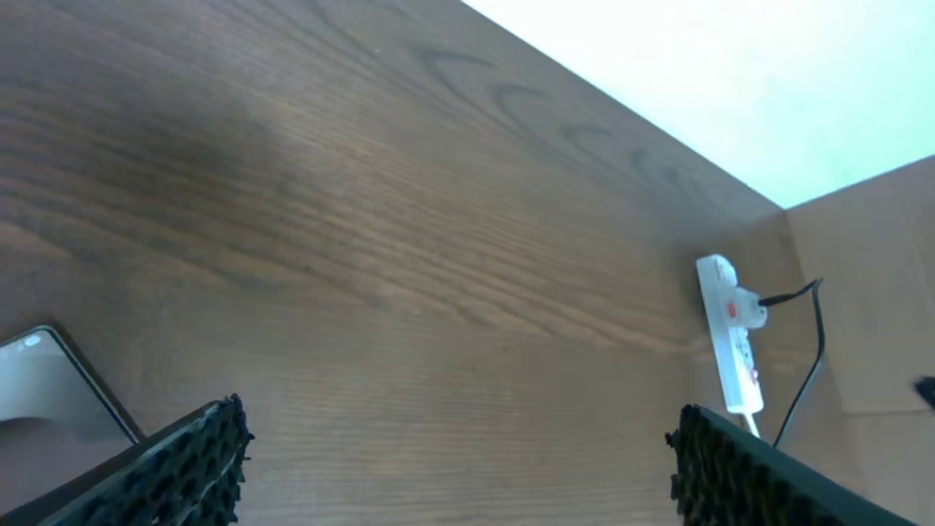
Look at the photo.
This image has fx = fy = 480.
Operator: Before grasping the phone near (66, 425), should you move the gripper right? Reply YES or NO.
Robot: NO
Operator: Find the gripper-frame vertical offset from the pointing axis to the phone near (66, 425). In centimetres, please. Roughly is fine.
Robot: down by 8
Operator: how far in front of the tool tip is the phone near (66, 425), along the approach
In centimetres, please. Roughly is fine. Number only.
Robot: 8
